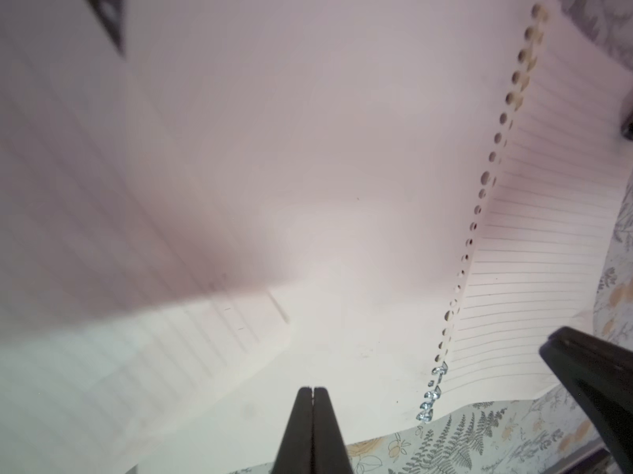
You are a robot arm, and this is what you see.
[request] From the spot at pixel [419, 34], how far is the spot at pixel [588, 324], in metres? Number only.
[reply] 0.328
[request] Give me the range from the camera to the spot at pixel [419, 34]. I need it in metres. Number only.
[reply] 0.128
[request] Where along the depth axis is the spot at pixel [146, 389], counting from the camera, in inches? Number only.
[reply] 4.8
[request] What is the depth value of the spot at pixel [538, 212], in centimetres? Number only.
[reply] 19.5
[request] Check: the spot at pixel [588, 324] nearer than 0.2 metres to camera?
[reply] no
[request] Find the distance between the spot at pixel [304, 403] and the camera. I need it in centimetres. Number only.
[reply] 8.1
